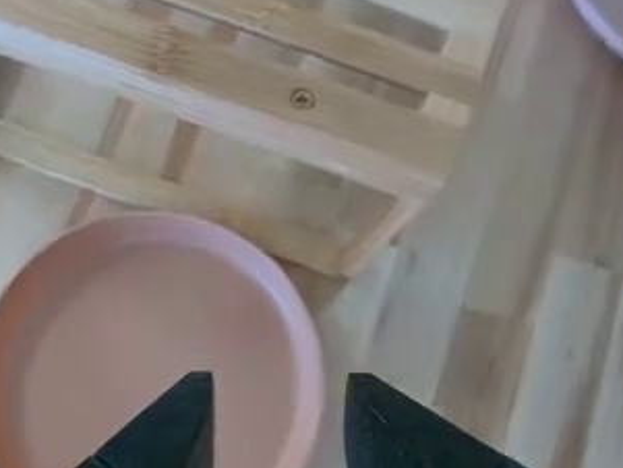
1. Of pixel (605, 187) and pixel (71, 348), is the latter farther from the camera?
no
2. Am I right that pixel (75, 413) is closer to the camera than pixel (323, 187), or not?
yes
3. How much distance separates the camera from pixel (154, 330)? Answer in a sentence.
It's roughly 36.7 centimeters from the lens.
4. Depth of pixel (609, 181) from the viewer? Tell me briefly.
Roughly 43.7 centimeters.
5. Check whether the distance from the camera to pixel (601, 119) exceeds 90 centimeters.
no
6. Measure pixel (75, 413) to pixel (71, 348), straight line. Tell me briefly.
Roughly 3.6 centimeters in a straight line.
